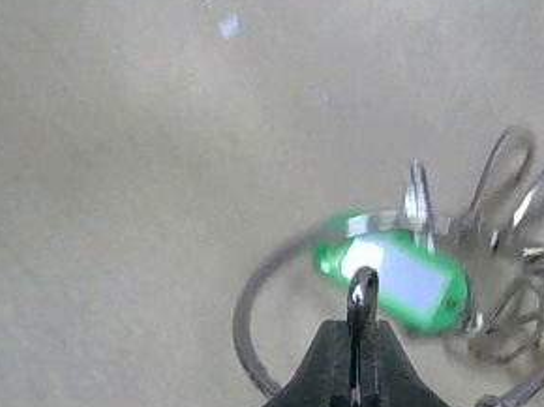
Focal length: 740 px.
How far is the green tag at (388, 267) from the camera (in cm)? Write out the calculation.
Real size ≈ 4.0 cm
Edge pixels: (347, 242), (464, 314)
Apparent size = √((464 − 347)² + (314 − 242)²) = 137 px
Depth = focal length × real size / apparent size = 740 × 4.0 / 137 = 21.6 cm
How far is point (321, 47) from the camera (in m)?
0.23
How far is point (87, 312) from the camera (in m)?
0.23
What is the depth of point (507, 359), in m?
0.22
